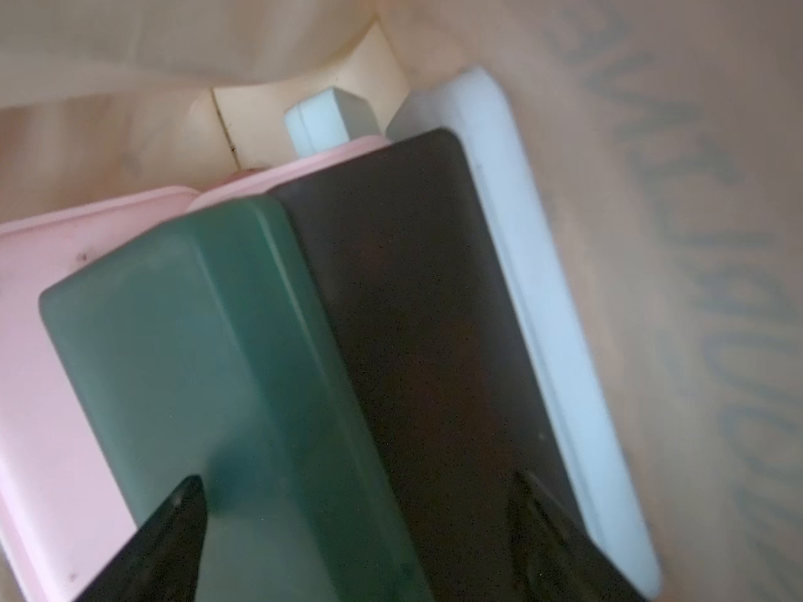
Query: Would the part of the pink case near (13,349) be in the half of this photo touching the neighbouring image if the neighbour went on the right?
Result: no
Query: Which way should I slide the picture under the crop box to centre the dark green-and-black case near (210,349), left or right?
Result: right
